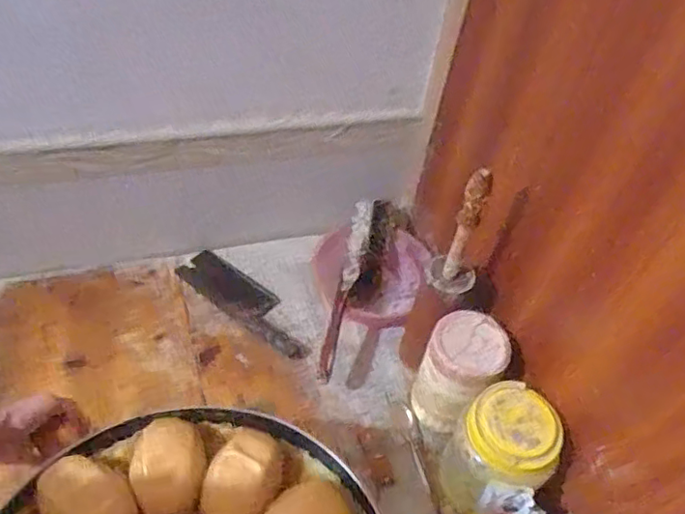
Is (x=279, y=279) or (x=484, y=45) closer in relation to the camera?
(x=484, y=45)

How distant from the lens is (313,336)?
3.334ft

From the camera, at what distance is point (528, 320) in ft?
2.834

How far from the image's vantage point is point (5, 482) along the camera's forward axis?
0.832 metres

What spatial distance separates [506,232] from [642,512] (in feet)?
1.291

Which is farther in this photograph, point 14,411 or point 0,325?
point 0,325

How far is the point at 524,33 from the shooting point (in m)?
0.824

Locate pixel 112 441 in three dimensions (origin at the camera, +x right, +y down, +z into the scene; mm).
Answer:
(-271, 218, 703)

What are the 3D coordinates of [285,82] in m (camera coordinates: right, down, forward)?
(-0.086, -0.263, 0.915)

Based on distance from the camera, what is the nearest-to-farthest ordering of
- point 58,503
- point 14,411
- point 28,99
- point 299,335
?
point 58,503, point 14,411, point 28,99, point 299,335

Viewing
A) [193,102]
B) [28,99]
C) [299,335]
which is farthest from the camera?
[299,335]

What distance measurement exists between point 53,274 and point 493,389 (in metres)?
0.779

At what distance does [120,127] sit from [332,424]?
0.558m

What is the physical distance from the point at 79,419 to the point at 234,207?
1.557ft

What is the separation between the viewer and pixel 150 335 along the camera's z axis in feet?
3.288

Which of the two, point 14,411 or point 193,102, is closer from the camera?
point 14,411

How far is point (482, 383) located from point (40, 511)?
56.1 centimetres

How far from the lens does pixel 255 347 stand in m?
1.012

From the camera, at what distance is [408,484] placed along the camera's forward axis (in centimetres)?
88.0

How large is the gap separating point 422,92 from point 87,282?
0.656 m

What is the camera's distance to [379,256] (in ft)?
3.635

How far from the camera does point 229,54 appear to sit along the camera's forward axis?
83.0 cm

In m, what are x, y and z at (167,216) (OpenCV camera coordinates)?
(-0.309, -0.070, 1.068)
